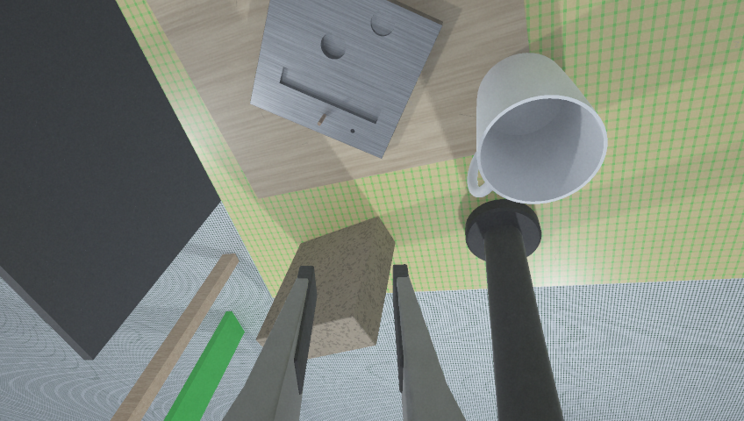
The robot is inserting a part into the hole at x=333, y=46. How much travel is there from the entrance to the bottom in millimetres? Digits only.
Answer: 10
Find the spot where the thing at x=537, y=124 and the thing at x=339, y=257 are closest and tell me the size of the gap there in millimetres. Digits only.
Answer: 144
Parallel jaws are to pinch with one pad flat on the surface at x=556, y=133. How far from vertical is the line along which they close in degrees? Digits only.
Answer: 87
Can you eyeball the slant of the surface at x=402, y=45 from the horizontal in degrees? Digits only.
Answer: 0
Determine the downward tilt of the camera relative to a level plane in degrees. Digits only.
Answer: 53
